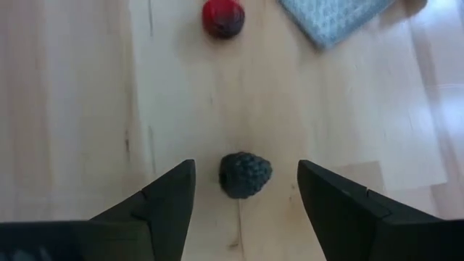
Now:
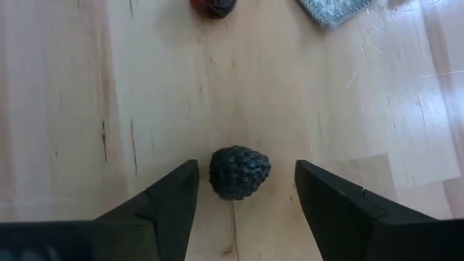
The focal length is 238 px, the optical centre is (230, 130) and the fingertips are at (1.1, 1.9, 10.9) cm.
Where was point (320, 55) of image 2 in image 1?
[317, 71]
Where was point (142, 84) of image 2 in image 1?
[161, 95]
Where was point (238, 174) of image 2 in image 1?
[244, 176]
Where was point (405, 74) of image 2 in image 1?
[396, 87]
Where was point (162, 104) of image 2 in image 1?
[177, 113]
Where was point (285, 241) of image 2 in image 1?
[286, 236]
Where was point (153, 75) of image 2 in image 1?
[170, 87]
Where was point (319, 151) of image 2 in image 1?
[316, 156]
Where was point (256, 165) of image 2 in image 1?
[259, 169]
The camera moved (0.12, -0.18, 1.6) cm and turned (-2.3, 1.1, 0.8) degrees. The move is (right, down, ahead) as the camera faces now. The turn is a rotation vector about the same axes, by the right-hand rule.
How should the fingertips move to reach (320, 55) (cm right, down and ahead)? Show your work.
Same point in image 1: (317, 71)
Lens distortion: small
Without the rotation = (317, 71) rotated by (2.3, -1.1, -0.8) degrees = (312, 60)
Disparity in x = 312 - 320 = -8 px, too small to triangulate
Depth by eye ≈ 13.5 cm
Right of the camera = (x - centre x) · depth / focal length = (320 - 230) · 13.5 / 238 = 5.1 cm
Down from the camera = (y - centre y) · depth / focal length = (55 - 130) · 13.5 / 238 = -4.3 cm
Offset = (right, down, depth) - fingertips = (5.1, -4.3, 13.5) - (1.1, 1.9, 10.9) = (4.0, -6.2, 2.6) cm
Would the fingertips close on that exact spot? no
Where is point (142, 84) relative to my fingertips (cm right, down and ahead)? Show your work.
Same point in image 1: (161, 95)
Lens distortion: small
Without the rotation = (161, 95) rotated by (2.3, -1.1, -0.8) degrees = (155, 86)
Disparity in x = 155 - 142 = 13 px
Pixels from centre = 155 - 230 = -75 px
Depth = (focal length · move right - pixels from centre · move ahead) / disparity = (238 · 0.12 - (-75) · 1.6) / 13 = (28.56 - (-120)) / 13 = 148.56 / 13 = 11.4 cm
Right of the camera = (x - centre x) · depth / focal length = (142 - 230) · 11.4 / 238 = -4.2 cm
Down from the camera = (y - centre y) · depth / focal length = (84 - 130) · 11.4 / 238 = -2.2 cm
Offset = (right, down, depth) - fingertips = (-4.2, -2.2, 11.4) - (1.1, 1.9, 10.9) = (-5.3, -4.1, 0.5) cm
Would the fingertips close on that exact spot? no
